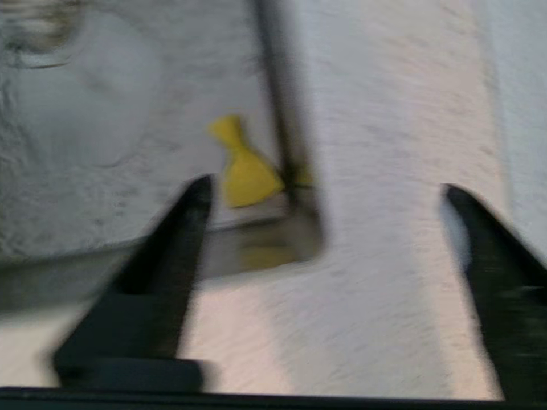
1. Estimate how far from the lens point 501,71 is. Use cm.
That's 19.7 cm.
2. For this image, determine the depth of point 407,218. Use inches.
About 8.0 in.
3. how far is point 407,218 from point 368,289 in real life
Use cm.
Looks like 4.5 cm.
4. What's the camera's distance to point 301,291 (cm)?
About 20.4 cm from the camera.
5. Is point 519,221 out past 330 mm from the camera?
No.
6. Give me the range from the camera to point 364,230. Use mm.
Close to 203 mm.
